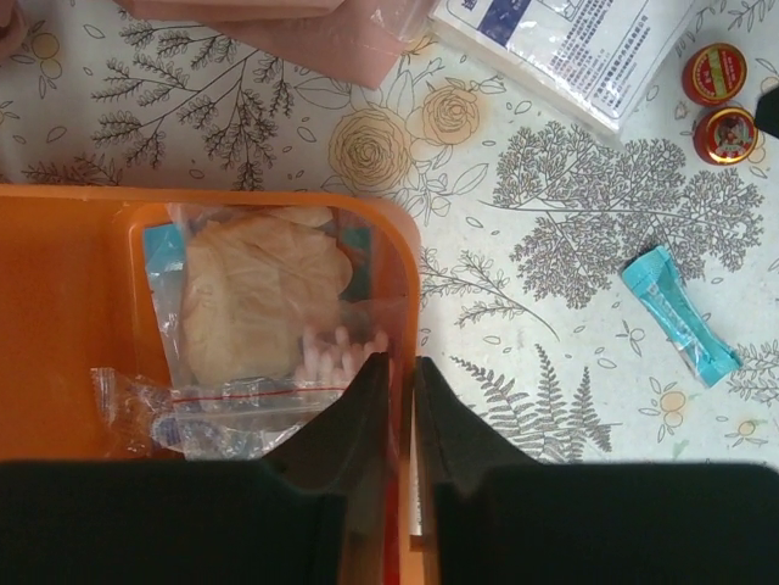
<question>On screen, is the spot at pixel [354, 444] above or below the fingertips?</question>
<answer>below</answer>
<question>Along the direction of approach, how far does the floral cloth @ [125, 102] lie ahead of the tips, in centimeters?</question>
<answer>approximately 14.5 centimeters</answer>
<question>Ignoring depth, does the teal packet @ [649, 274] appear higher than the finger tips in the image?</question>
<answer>yes</answer>
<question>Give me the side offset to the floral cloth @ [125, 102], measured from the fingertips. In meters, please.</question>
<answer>left: 0.132 meters</answer>
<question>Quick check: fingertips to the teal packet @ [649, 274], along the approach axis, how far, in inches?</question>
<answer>approximately 3.5 inches</answer>
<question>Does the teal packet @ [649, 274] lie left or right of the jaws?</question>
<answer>right</answer>
